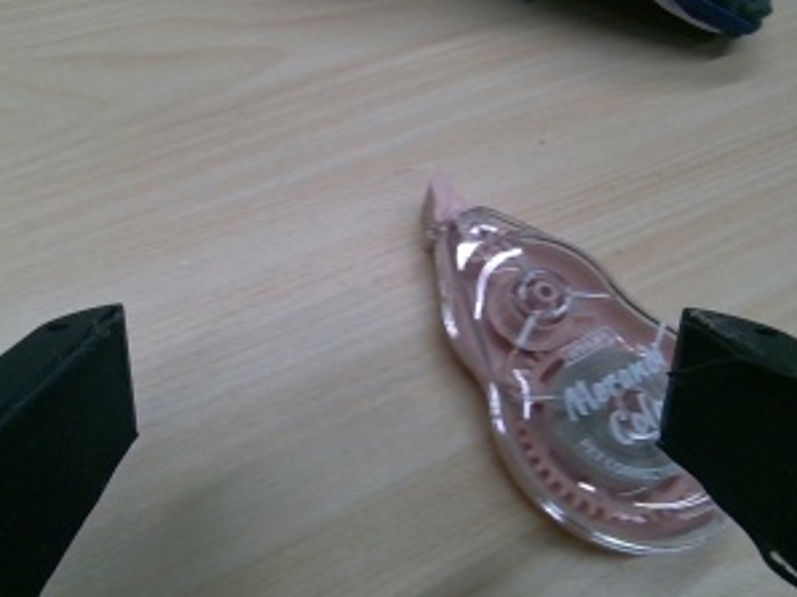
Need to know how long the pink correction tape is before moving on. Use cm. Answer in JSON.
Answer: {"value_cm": 7.6}
